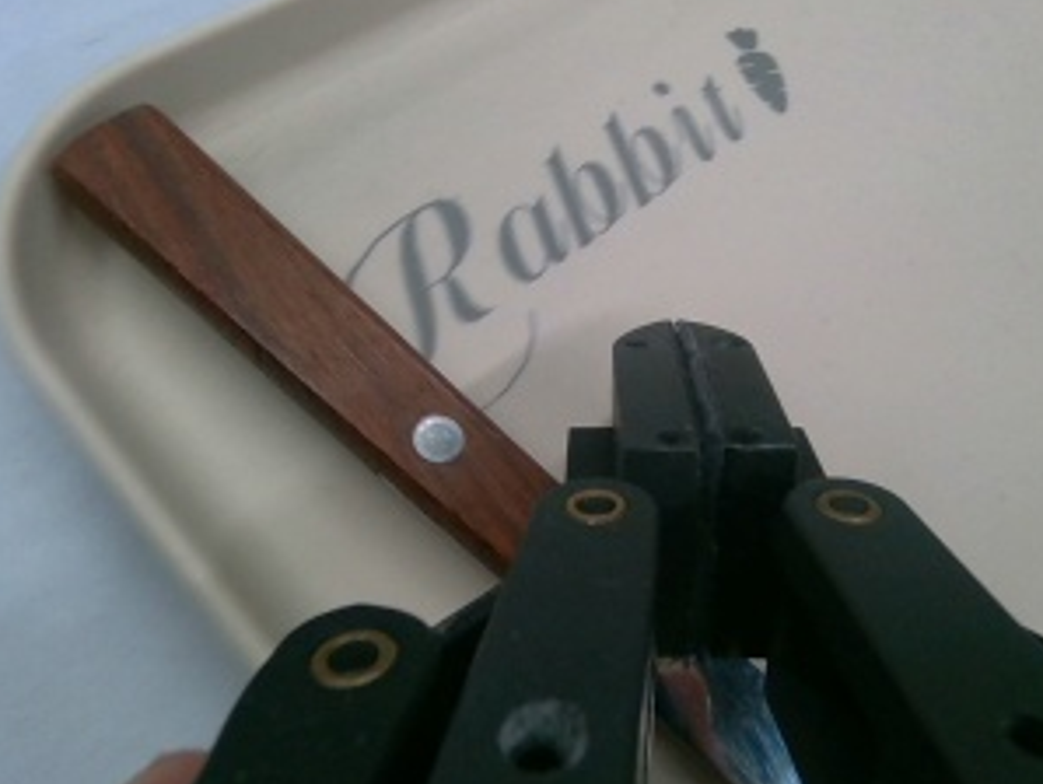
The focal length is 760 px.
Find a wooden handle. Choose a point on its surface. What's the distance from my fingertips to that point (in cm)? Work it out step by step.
Where the fingertips would meet: at (666, 391), depth: about 11.2 cm
Wooden handle: at (138, 173), depth: about 10.1 cm
Forward = object depth - fingertip depth = 10.1 - 11.2 = -1.1 cm
Right of the fingertips: about -7.1 cm
Down from the fingertips: about -2.9 cm
Distance = sqrt(forward^2 + right^2 + down^2) = sqrt((-1.1)^2 + (-7.1)^2 + (-2.9)^2) = 7.7 cm
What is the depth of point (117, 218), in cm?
9.9
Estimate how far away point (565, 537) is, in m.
0.071
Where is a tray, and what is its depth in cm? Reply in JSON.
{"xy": [960, 176], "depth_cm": 14.6}
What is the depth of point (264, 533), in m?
0.099
